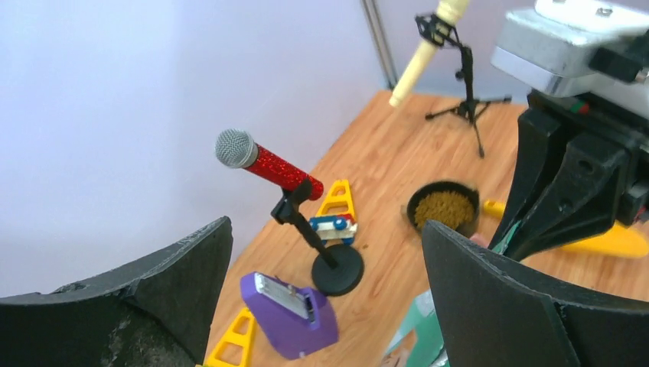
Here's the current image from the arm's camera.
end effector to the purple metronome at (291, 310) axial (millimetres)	95
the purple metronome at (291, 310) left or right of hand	left
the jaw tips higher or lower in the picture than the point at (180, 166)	lower
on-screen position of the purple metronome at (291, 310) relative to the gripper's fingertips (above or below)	below
